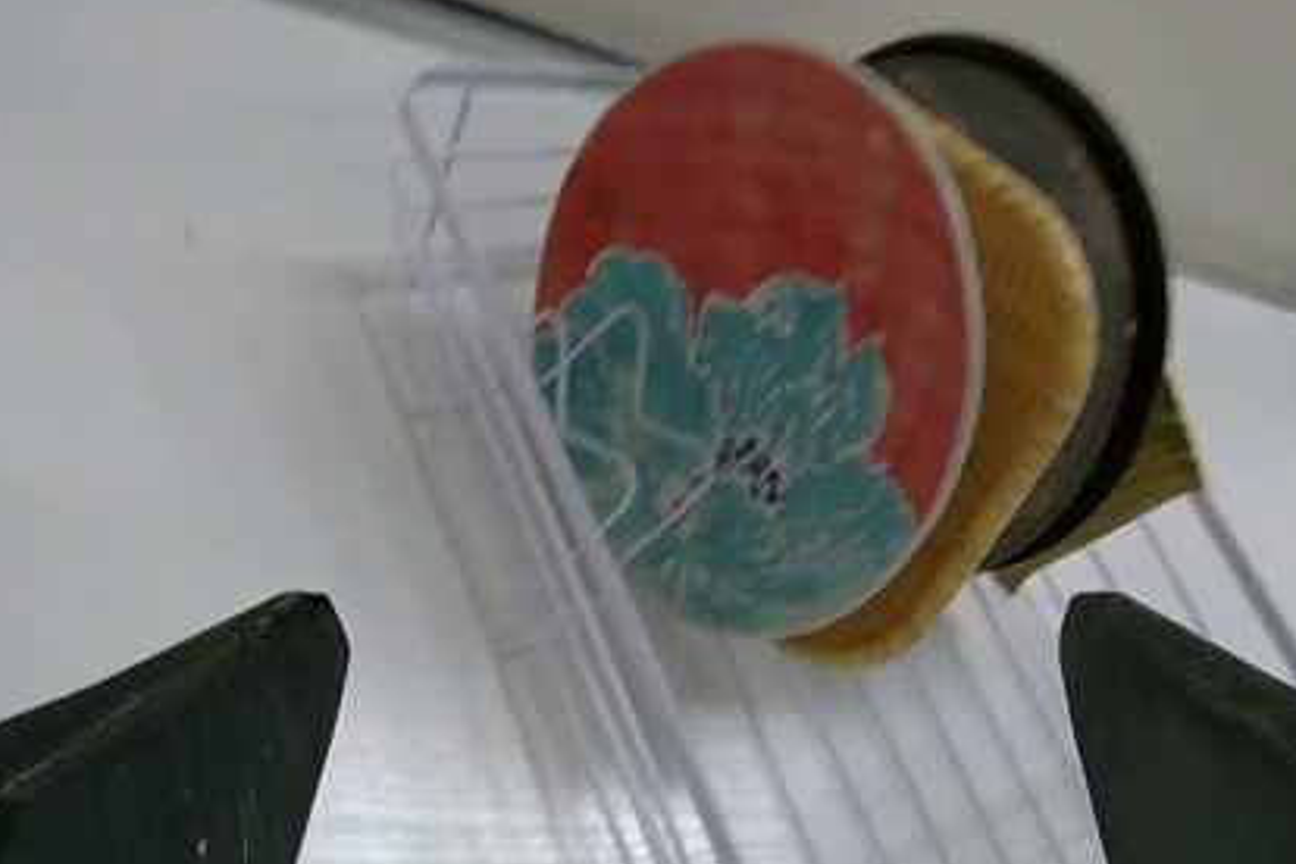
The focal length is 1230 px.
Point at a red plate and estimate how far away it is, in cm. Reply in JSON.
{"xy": [752, 386], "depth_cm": 43.7}
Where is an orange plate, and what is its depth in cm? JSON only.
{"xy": [997, 449], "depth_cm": 41.4}
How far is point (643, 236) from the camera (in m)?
0.47
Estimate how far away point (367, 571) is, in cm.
46.5
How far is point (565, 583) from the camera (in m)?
0.50
